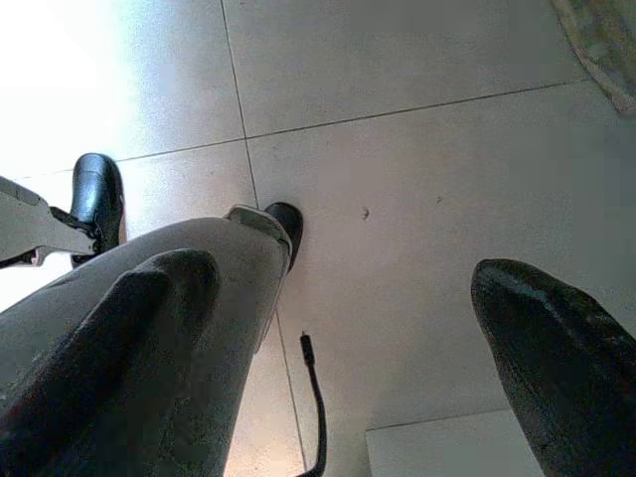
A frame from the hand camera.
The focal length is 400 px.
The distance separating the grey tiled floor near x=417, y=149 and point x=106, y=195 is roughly seventeen inches.
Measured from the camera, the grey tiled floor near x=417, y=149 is twenty-three inches away.
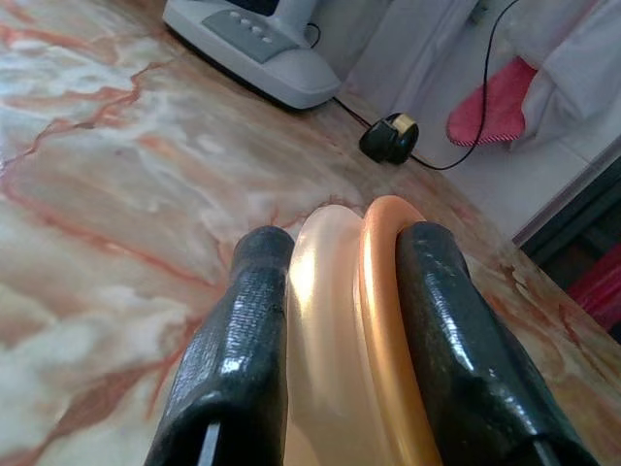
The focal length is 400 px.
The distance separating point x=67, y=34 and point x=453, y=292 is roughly seventeen inches.
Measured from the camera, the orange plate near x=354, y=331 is three inches away.
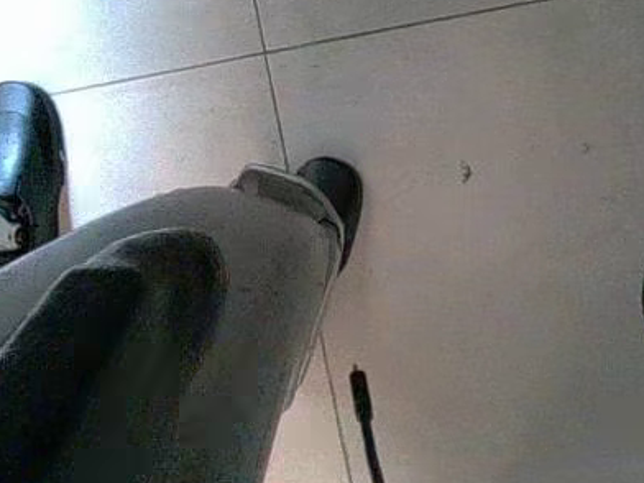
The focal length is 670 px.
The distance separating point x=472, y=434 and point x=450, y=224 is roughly eight inches.
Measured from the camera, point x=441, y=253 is twenty-four inches away.
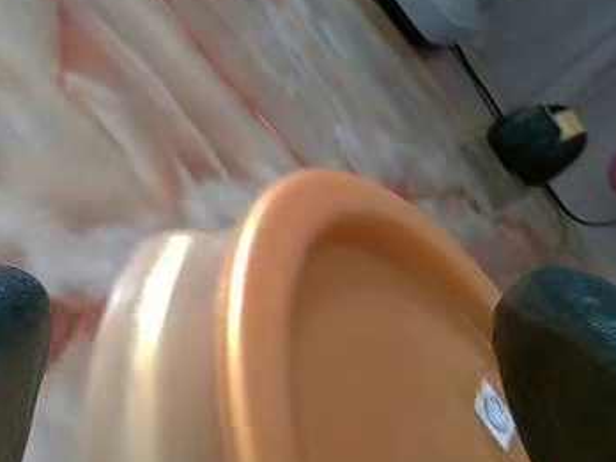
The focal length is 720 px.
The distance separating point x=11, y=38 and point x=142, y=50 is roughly two inches.
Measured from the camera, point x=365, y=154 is fourteen inches away.
